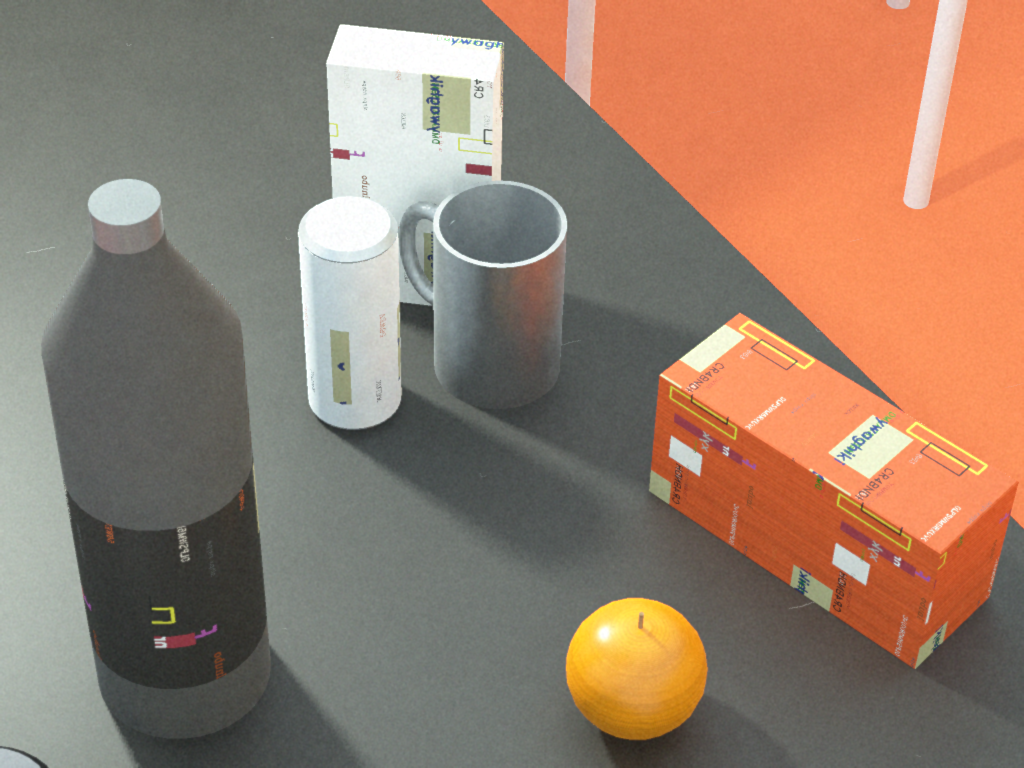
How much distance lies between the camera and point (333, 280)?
1207 millimetres

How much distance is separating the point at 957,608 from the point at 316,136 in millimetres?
545

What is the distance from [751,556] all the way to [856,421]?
10.1cm

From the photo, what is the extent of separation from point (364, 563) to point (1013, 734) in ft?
1.146

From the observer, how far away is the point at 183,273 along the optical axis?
0.972m

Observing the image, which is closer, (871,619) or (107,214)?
(107,214)

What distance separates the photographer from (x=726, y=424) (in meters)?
1.179

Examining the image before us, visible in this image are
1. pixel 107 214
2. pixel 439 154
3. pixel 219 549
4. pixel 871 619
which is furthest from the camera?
pixel 439 154

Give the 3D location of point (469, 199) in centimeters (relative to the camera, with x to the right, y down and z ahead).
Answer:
(-2.4, -10.4, 128.1)

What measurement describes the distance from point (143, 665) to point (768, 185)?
1.548 metres

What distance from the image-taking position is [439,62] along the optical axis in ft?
4.107

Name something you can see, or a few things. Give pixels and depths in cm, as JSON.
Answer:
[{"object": "box", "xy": [829, 487], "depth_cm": 114.5}]

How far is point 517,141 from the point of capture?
1.481 metres

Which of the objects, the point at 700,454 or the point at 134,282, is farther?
the point at 700,454

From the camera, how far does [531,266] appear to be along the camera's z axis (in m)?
1.234

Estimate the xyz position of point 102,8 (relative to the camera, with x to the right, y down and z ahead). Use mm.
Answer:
(-284, -261, 1578)

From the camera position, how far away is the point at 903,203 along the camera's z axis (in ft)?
8.236

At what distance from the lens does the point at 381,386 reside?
1.269m
